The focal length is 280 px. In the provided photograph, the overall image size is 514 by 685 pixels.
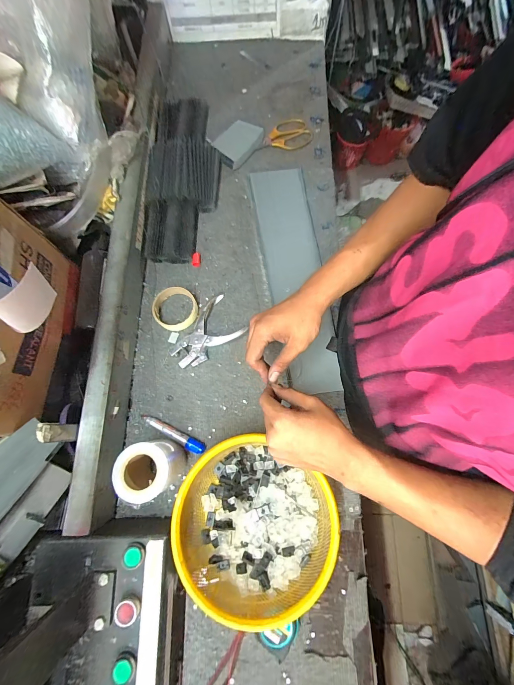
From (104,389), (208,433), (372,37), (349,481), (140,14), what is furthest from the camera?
(372,37)

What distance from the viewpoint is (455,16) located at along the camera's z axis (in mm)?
1367

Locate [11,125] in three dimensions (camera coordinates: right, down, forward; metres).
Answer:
(-0.345, -0.306, 0.396)

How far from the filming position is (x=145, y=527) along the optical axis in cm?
46.3

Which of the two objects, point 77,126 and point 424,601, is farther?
point 424,601

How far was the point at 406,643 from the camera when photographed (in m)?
1.108

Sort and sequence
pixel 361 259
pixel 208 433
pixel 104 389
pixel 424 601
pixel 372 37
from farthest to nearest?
pixel 372 37, pixel 424 601, pixel 208 433, pixel 104 389, pixel 361 259

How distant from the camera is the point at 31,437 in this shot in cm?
41.0

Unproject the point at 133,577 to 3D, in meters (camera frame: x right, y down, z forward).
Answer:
(-0.165, 0.314, 0.376)

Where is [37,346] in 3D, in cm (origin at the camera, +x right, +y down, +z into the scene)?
(-33.5, 0.6, 42.9)

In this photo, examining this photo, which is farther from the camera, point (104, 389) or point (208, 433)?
point (208, 433)

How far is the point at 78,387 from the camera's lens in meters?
0.500

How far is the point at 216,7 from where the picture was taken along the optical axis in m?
0.715

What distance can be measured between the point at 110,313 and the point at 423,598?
168.4 centimetres

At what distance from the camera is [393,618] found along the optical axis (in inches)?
45.62

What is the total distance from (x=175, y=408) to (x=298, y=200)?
0.517m

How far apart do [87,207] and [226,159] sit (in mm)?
330

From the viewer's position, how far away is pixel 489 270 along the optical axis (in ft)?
0.655

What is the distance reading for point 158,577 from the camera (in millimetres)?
431

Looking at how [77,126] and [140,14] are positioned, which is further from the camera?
[140,14]

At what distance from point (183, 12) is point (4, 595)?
123.3 cm

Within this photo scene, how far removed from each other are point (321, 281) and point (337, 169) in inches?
62.23

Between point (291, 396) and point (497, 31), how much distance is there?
87.23 inches
